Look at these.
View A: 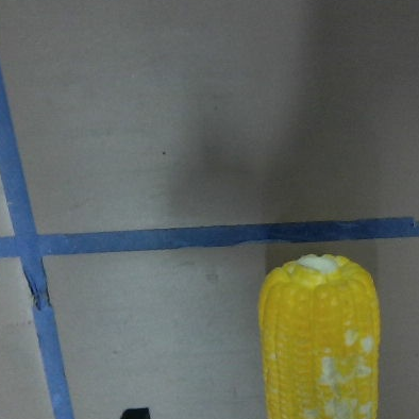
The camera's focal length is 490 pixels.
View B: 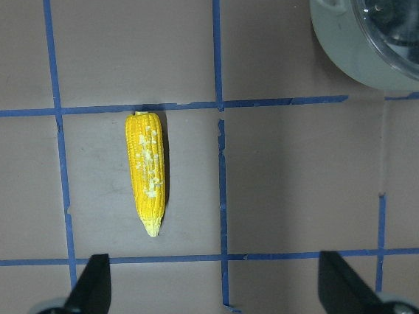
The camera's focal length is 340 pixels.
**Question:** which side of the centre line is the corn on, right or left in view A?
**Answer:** right

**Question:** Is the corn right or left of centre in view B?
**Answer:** left

